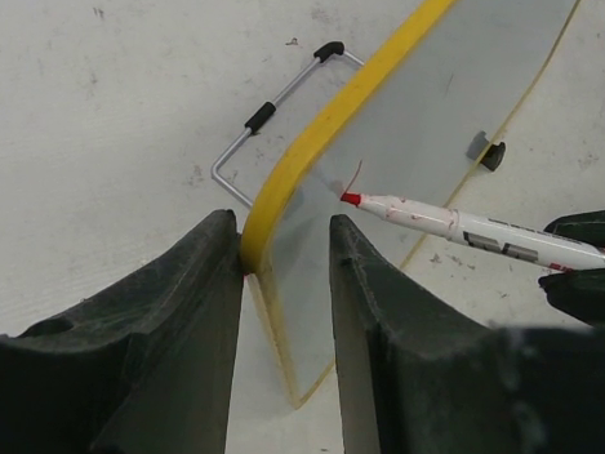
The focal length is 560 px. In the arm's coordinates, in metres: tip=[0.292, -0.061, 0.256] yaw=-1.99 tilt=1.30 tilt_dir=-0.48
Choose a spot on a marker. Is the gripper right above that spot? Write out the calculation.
Marker: pixel (556, 253)
Where the gripper would land: (282, 223)
Offset right in the image ≈ 0.083 m
Offset up in the image ≈ -0.002 m
Image right, in the arm's axes = (cos(yaw), sin(yaw)) = (cos(-1.99), sin(-1.99)) = (-0.407, -0.913)
Image up, in the arm's axes = (-sin(yaw), cos(yaw)) = (0.913, -0.407)
Move = offset right × image right + offset up × image up = 0.083 × (-0.407, -0.913) + (-0.002) × (0.913, -0.407) = (-0.036, -0.075) m
New position = tip + move = (0.292, -0.061) + (-0.036, -0.075) = (0.256, -0.136) m
Length of the move = √((-0.036)² + (-0.075)²) = 0.083 m
Lined up (within 0.02 m)? 0.083 ≥ 0.02, so no
